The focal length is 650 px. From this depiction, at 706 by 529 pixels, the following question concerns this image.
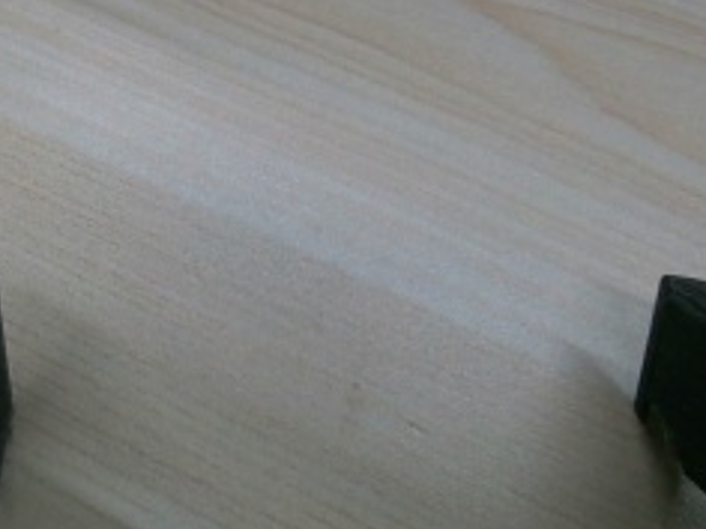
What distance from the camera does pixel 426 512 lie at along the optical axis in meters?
0.093

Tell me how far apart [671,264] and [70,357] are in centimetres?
9.9

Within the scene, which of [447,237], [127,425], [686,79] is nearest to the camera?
[127,425]

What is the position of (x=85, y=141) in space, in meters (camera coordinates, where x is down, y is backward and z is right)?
(-0.022, -0.113, -0.049)

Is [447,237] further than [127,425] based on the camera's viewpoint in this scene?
Yes

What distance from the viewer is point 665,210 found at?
0.121 meters

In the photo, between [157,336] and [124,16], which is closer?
[157,336]

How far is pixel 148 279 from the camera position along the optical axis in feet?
0.338

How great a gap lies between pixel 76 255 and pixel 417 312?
5.7 centimetres

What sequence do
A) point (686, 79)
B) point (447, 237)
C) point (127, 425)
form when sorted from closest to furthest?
point (127, 425)
point (447, 237)
point (686, 79)

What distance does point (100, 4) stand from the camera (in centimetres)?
12.8

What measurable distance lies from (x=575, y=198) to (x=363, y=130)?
0.128 ft

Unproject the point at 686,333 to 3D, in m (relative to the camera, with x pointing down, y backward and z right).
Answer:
(0.008, -0.082, 0.038)

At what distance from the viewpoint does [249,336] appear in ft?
0.332

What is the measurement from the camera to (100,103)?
0.383 feet

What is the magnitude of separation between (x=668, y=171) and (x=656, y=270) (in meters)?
0.021

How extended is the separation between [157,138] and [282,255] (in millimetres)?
33

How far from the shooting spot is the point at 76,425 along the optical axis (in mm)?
92

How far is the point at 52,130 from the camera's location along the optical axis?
113mm

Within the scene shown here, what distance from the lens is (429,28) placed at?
134 mm

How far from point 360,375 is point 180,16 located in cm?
8.2

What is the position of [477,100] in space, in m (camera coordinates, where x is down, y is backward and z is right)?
(-0.031, -0.127, 0.023)

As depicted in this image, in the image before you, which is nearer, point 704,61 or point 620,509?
point 620,509
